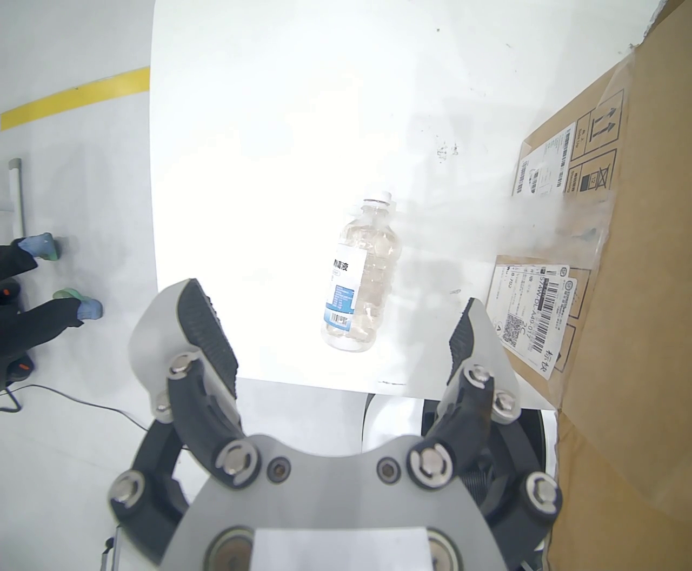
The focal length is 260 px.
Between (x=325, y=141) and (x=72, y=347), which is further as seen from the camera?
(x=72, y=347)

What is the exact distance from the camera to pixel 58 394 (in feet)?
4.208

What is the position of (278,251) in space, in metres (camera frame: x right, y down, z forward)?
(-0.078, -0.051, 0.350)

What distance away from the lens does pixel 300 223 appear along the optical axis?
339mm

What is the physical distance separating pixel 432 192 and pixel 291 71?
233mm

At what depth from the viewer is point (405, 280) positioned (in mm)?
328

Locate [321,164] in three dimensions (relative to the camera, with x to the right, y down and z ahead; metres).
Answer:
(-0.019, -0.157, 0.323)

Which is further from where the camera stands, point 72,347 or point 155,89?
point 72,347

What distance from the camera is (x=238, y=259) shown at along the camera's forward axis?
0.362 meters

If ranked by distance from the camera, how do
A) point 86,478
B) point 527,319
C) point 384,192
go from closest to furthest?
point 527,319 < point 384,192 < point 86,478

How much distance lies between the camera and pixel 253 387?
108.0 cm

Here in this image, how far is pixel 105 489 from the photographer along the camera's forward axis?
4.361 feet

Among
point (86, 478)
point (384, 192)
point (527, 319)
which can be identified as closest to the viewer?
point (527, 319)

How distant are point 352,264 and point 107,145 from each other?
138.9 cm

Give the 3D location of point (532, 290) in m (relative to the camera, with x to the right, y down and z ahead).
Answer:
(0.167, 0.001, 0.214)

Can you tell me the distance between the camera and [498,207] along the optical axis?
0.972ft

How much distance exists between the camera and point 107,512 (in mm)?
1359

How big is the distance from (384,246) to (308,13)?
306 mm

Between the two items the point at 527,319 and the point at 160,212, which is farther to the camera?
the point at 160,212

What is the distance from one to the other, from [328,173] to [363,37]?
164mm

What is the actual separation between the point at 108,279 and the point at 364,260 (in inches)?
53.89

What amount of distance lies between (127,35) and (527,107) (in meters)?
1.545

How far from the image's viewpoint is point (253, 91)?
32.4 centimetres
